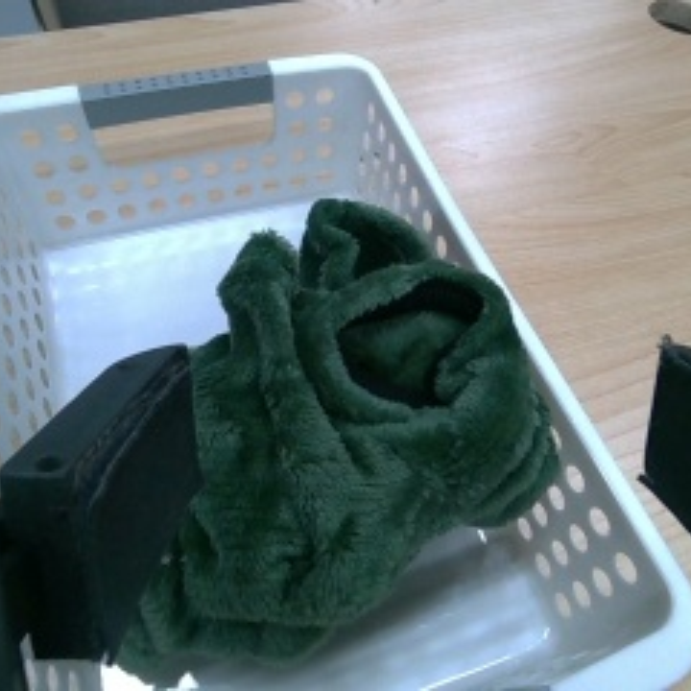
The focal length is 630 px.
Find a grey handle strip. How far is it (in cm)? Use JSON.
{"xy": [125, 102], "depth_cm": 25.6}
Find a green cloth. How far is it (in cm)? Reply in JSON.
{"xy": [375, 439], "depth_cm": 16.0}
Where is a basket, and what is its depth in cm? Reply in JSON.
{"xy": [542, 603], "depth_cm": 22.2}
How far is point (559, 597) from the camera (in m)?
0.213
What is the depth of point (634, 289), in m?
0.315
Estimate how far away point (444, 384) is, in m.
0.172
